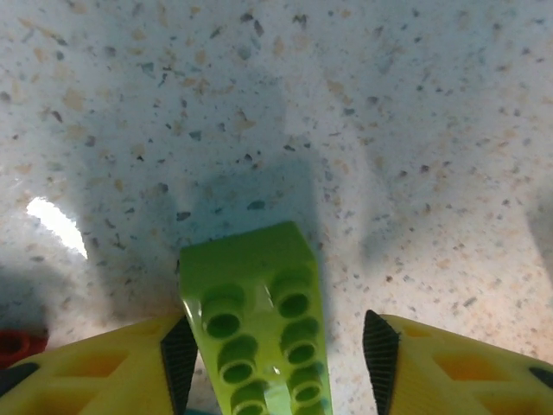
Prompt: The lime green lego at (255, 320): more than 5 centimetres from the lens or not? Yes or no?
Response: yes

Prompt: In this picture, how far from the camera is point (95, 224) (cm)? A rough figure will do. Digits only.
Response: 8

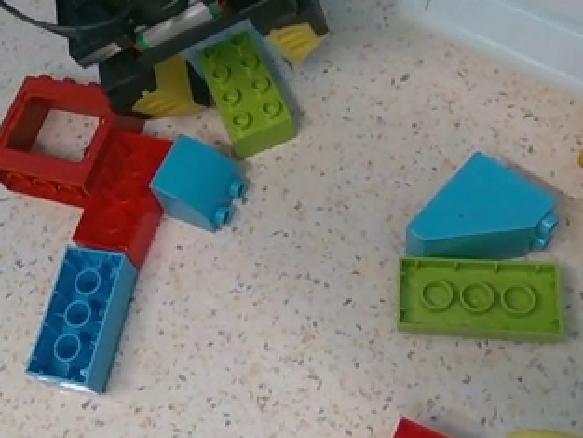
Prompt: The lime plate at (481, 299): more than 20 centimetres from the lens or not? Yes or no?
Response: yes

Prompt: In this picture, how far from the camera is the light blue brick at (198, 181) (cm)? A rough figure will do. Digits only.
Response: 34

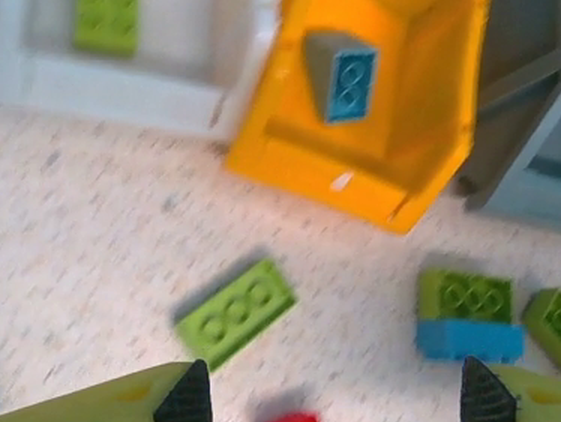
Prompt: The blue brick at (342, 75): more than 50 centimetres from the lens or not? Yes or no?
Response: no

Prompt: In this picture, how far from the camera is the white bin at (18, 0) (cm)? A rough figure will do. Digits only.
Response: 25

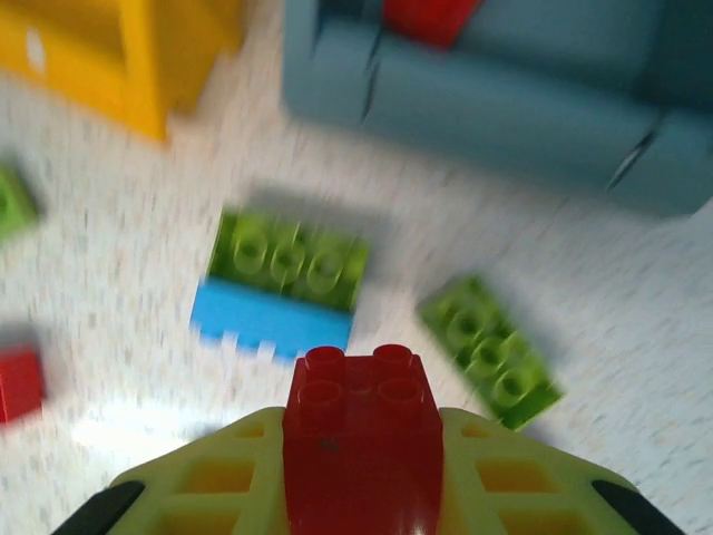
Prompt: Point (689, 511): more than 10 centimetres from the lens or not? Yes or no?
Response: yes

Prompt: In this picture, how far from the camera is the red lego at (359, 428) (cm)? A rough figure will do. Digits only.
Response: 8

